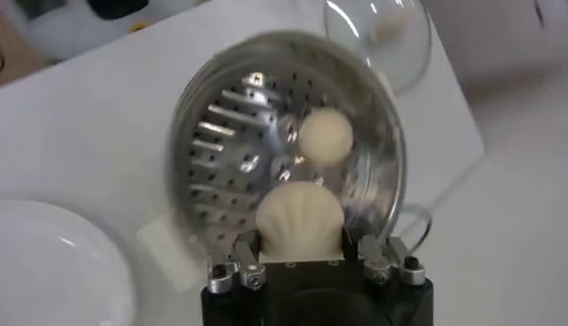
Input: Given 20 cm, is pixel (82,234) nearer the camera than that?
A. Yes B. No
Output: B.
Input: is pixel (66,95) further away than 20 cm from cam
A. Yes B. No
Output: A.
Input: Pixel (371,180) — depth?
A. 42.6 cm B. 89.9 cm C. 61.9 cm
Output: A.
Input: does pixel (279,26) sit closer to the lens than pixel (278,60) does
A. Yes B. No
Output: B.
